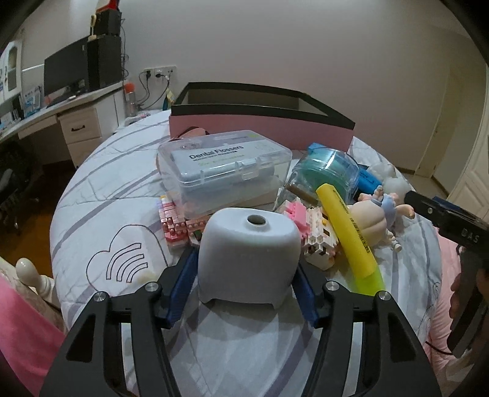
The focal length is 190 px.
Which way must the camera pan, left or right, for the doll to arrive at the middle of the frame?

Right.

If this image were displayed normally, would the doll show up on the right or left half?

Right.

